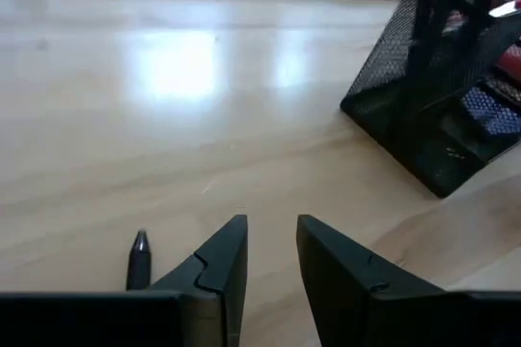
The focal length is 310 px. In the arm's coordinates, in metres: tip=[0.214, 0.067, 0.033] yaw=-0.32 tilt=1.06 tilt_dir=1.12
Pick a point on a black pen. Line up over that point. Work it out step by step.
Black pen: at (140, 259)
Going straight down, the gripper lands at: (242, 287)
Gap right in the picture ≈ -0.050 m
Gap up in the picture ≈ 0.007 m
Picture right, in the arm's axes = (cos(yaw), sin(yaw)) = (cos(-0.32), sin(-0.32)) = (0.949, -0.315)
Picture up, in the arm's axes = (-sin(yaw), cos(yaw)) = (0.315, 0.949)
Move = gap right · picture right + gap up · picture up = -0.050 · (0.949, -0.315) + 0.007 · (0.315, 0.949) = (-0.045, 0.022) m
New position = tip + move = (0.214, 0.067) + (-0.045, 0.022) = (0.169, 0.089) m
Length of the move = √((-0.045)² + 0.022²) = 0.050 m
Lined up to begin with (within 0.02 m)? 0.050 ≥ 0.02, so no
